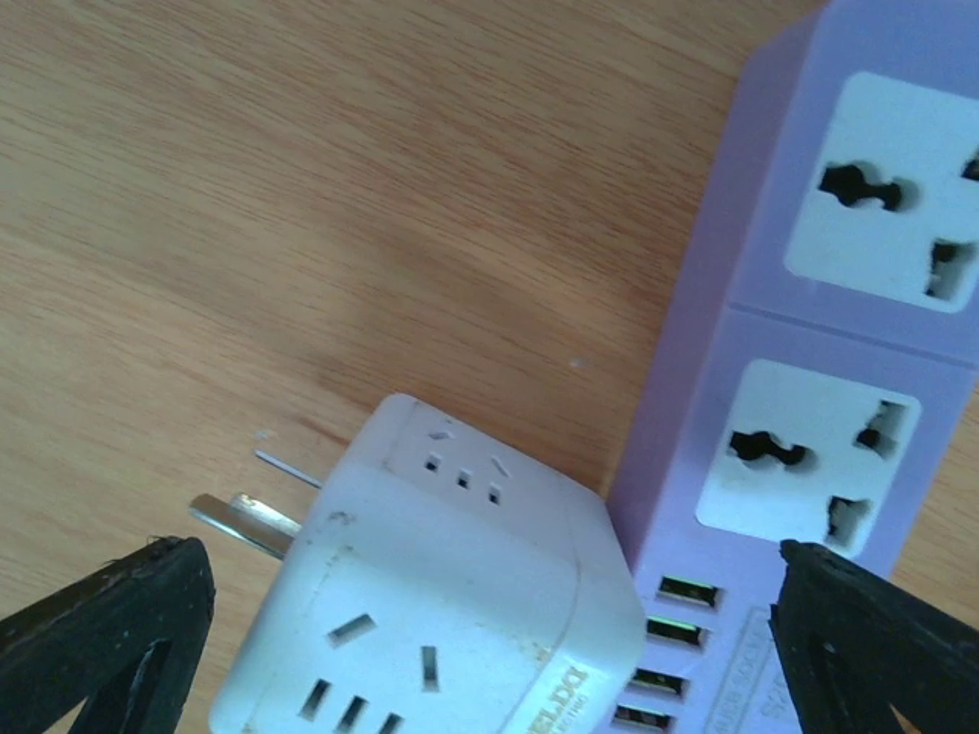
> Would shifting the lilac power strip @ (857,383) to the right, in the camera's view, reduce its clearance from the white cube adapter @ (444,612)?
no
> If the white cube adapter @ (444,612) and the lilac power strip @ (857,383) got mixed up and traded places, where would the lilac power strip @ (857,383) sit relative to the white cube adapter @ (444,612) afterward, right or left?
left
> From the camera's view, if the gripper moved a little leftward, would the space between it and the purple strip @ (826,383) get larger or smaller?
larger
